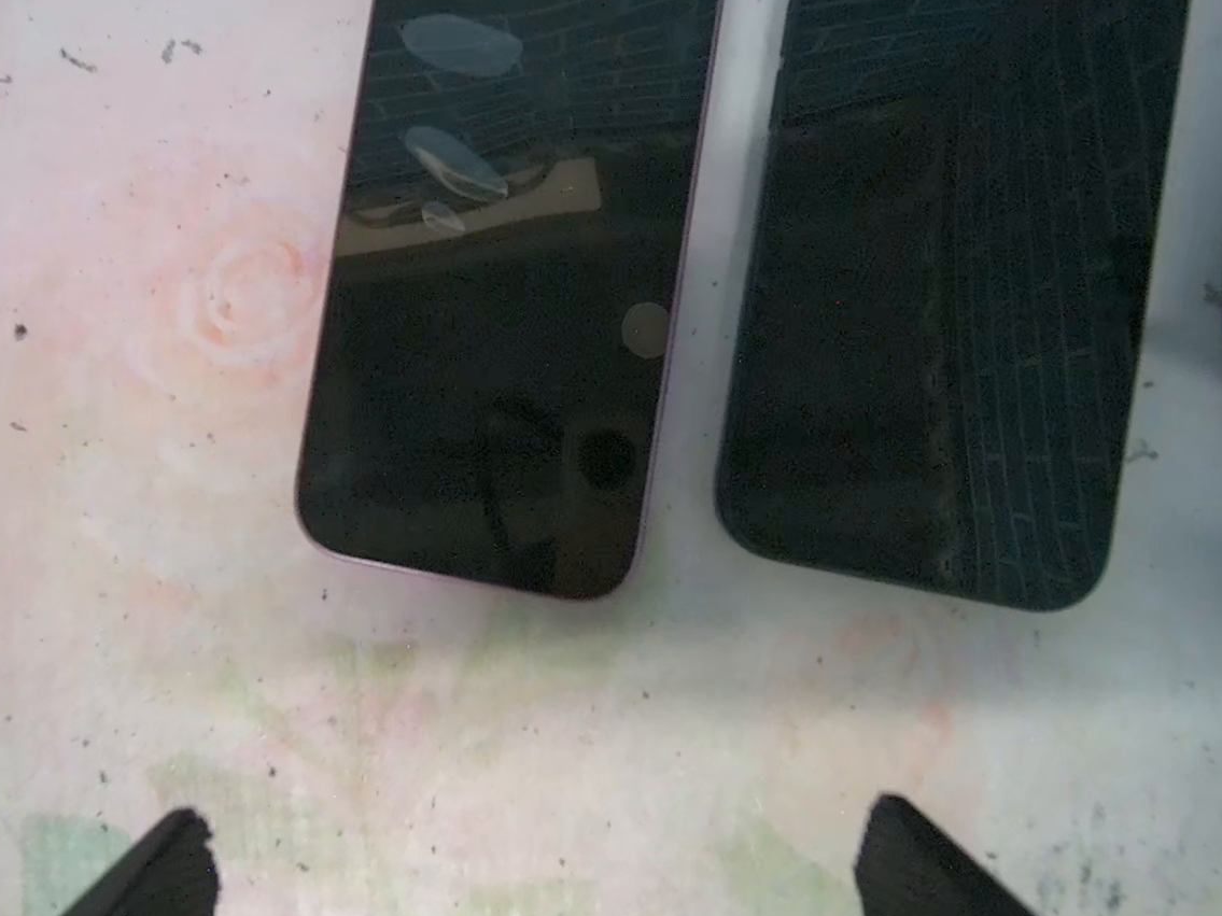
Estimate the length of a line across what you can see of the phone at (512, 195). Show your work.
Actual size ≈ 7.0 cm
Edges: (347, 170), (685, 222)
Apparent size = √((685 − 347)² + (222 − 170)²) = 342 px
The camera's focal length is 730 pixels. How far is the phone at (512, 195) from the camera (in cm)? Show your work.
Distance from the camera = focal length × actual size ÷ apparent size = 730 × 7.0 ÷ 342 = 14.9 cm
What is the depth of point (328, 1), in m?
0.163
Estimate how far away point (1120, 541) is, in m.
0.140
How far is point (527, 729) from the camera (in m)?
0.148
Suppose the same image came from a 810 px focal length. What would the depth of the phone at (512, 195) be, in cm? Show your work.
Distance from the camera = focal length × actual size ÷ apparent size = 810 × 7.0 ÷ 342 = 16.6 cm
